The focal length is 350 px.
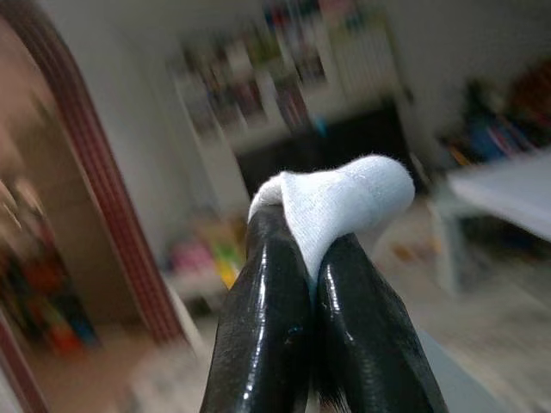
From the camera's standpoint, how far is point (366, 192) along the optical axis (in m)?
0.085

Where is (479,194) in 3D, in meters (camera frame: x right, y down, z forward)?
(0.523, -0.032, 0.915)

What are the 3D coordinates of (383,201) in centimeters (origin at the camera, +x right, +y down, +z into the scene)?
(2.6, -0.1, 8.8)

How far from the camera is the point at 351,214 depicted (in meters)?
0.079

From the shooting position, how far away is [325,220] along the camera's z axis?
75 millimetres

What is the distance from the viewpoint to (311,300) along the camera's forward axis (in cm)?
6.4

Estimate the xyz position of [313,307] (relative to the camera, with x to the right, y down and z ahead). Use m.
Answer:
(0.006, 0.019, 0.065)

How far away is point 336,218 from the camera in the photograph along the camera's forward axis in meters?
0.076

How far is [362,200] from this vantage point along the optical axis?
83mm

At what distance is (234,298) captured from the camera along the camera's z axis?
2.49 inches

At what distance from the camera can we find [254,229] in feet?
0.270

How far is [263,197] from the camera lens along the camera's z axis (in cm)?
10.1
